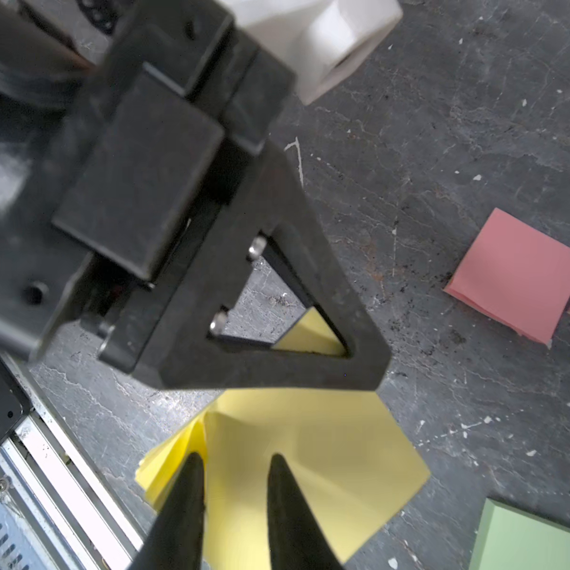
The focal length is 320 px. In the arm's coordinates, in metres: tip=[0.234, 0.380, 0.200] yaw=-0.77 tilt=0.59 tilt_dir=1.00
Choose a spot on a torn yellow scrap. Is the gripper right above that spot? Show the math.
Torn yellow scrap: pixel (358, 468)
Where the gripper would land: (268, 374)
Error right in the picture ≈ 0.039 m
Error up in the picture ≈ -0.008 m
Picture right, in the arm's axes = (cos(yaw), sin(yaw)) = (cos(-0.77), sin(-0.77)) = (0.718, -0.696)
Picture up, in the arm's axes = (-sin(yaw), cos(yaw)) = (0.696, 0.718)
Move = error right × picture right + error up × picture up = 0.039 × (0.718, -0.696) + (-0.008) × (0.696, 0.718) = (0.022, -0.033) m
Goal = tip + move = (0.234, 0.380) + (0.022, -0.033) = (0.256, 0.347) m
Length of the move = √(0.022² + (-0.033)²) = 0.040 m
Lined up (within 0.02 m)? 0.040 ≥ 0.02, so no
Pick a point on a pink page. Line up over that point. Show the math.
Pink page: pixel (519, 271)
Where the gripper would land: (268, 374)
Error right in the picture ≈ 0.202 m
Error up in the picture ≈ 0.082 m
Picture right, in the arm's axes = (cos(yaw), sin(yaw)) = (cos(-0.77), sin(-0.77)) = (0.718, -0.696)
Picture up, in the arm's axes = (-sin(yaw), cos(yaw)) = (0.696, 0.718)
Move = error right × picture right + error up × picture up = 0.202 × (0.718, -0.696) + 0.082 × (0.696, 0.718) = (0.202, -0.082) m
Goal = tip + move = (0.234, 0.380) + (0.202, -0.082) = (0.436, 0.298) m
Length of the move = √(0.202² + (-0.082)²) = 0.218 m
Lined up to begin with (within 0.02 m)? 0.218 ≥ 0.02, so no
